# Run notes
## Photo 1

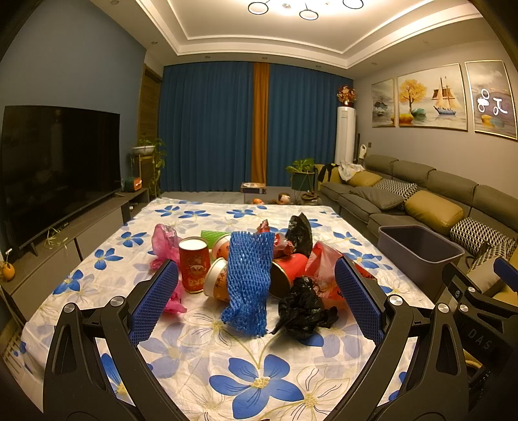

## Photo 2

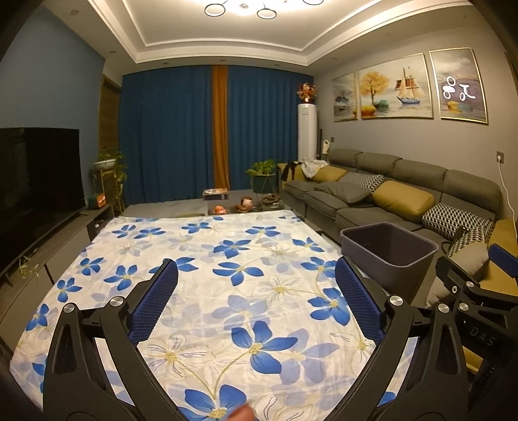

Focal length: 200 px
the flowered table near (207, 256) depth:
0.49 m.
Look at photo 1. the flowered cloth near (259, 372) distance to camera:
0.18 m.
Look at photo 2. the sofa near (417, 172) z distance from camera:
1.47 m.
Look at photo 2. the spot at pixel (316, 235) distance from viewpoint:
0.61 m.
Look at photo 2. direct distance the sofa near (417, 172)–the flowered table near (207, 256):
2.04 m.
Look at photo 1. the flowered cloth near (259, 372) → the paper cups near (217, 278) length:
0.16 m.
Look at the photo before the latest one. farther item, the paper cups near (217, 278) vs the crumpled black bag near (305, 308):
The paper cups.
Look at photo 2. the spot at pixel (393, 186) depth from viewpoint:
1.61 m.
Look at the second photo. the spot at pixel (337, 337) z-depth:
0.24 m.
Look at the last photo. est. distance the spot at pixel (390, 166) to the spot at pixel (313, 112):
1.88 m.
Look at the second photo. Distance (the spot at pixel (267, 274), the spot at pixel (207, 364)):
0.25 m.
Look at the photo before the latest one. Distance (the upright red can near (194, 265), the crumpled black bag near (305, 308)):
0.19 m.
